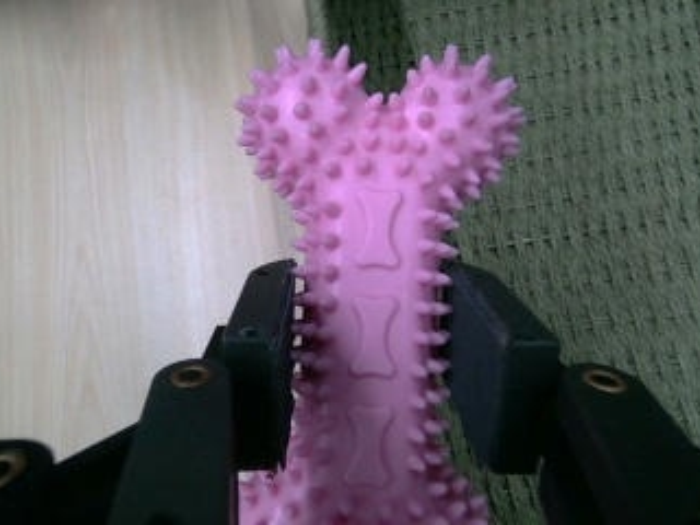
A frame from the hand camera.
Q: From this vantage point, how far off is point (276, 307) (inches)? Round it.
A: It's roughly 3 inches from the lens.
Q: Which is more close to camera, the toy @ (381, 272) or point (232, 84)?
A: The toy @ (381, 272), I think.
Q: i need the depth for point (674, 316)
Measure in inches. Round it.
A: Close to 10 inches.
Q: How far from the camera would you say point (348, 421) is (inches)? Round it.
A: 3 inches from the camera.
